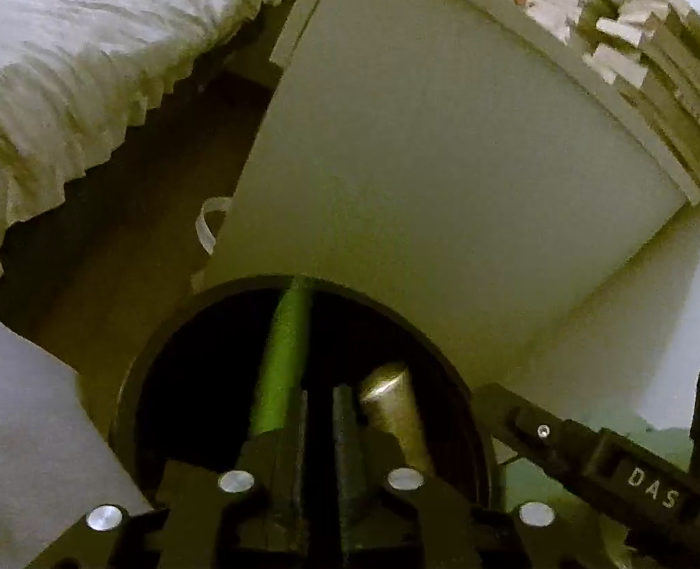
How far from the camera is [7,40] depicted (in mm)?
346

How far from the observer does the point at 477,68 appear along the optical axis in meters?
0.39

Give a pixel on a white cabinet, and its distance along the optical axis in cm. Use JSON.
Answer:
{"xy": [431, 168], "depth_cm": 47.9}

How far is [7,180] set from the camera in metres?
0.34

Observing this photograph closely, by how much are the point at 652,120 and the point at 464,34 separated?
0.930 ft

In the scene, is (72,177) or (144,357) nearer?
(144,357)

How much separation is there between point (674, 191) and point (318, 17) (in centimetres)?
51.4

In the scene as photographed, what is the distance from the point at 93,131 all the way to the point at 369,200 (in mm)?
408

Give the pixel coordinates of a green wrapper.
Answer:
(283,367)

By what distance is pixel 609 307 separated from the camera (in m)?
0.60

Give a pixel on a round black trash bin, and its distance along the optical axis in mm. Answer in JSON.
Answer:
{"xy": [163, 360], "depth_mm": 238}

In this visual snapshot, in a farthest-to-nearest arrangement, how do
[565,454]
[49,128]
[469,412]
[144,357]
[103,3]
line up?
[103,3], [49,128], [469,412], [144,357], [565,454]

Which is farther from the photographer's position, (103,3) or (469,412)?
(103,3)

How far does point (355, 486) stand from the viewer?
7.4cm

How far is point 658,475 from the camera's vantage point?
0.10 m

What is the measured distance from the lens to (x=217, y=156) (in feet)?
4.00

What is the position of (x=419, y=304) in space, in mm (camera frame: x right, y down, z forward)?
(108, 30, 650)

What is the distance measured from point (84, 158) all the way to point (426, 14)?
1.578 feet

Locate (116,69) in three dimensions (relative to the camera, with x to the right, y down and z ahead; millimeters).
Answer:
(-342, -326, 502)

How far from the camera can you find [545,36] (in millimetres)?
342
